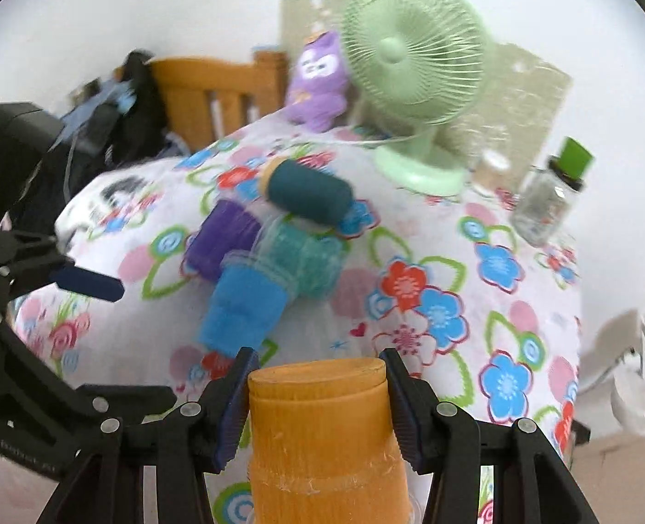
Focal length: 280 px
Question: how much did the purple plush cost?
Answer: can't tell its price from a photo.

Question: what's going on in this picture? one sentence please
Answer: a black gripper is around an orange cup-like object above a flowery cloth, with more colorful cups, a plush toy, a fan and a jar further back.

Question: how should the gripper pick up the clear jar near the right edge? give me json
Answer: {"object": "clear jar with green top", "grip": "close the jaws around the clear body, below the green top", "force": "gentle but firm, since it could be glass", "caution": "lift it slowly and keep it upright"}

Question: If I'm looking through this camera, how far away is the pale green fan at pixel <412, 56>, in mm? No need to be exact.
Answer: 246

